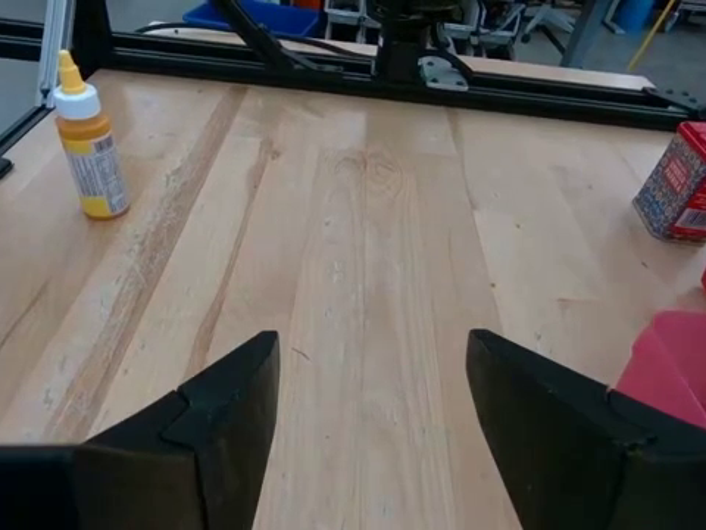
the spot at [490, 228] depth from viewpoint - 16.0 inches
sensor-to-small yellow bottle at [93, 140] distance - 12.4 inches
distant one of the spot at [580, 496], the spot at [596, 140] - the spot at [596, 140]
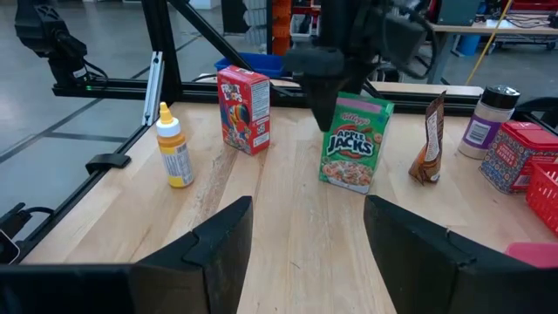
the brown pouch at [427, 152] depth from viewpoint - 14.6 inches
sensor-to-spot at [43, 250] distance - 12.0 inches
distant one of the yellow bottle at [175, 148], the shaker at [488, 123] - the shaker
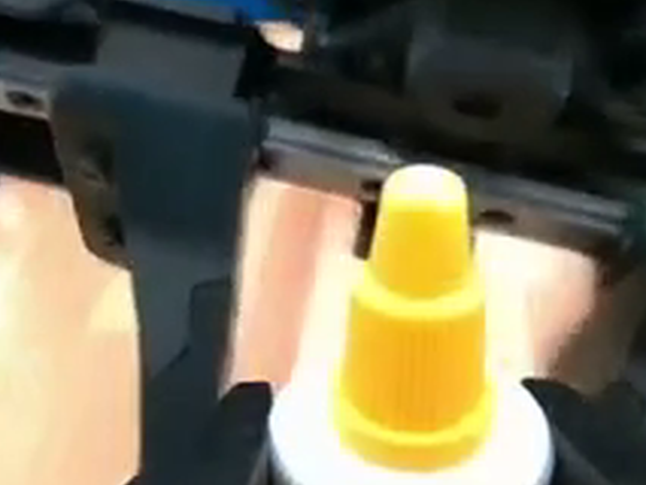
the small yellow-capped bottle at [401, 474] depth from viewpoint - 3.3 inches
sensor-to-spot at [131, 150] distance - 5.3 inches
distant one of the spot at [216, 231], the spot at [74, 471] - the spot at [74, 471]
